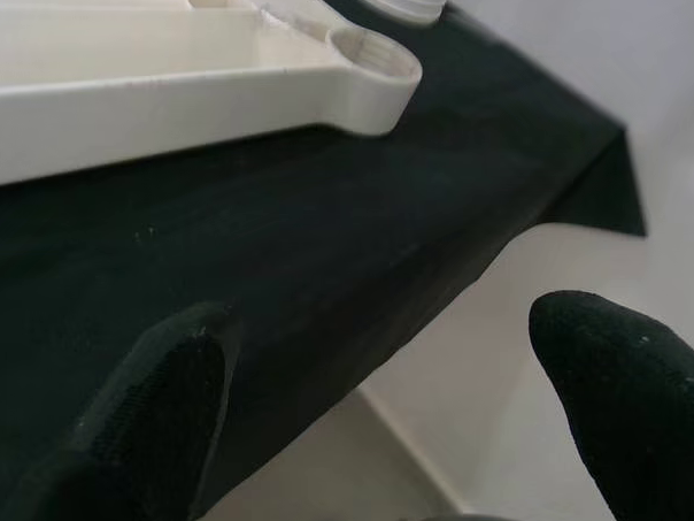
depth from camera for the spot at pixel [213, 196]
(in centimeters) about 21.4 centimeters
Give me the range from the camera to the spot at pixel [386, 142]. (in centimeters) about 29.5 centimeters
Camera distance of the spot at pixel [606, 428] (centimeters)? about 7.6 centimeters
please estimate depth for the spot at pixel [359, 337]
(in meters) about 0.227 meters
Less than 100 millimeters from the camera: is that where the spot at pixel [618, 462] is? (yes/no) yes
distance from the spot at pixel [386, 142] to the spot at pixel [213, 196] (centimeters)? about 12.6 centimeters
